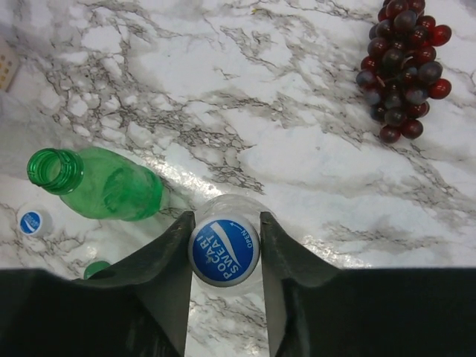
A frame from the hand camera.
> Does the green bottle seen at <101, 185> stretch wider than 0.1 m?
no
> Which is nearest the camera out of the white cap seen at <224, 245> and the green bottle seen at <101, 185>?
the white cap
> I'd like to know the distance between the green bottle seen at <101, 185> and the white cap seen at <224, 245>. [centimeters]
14.3 cm
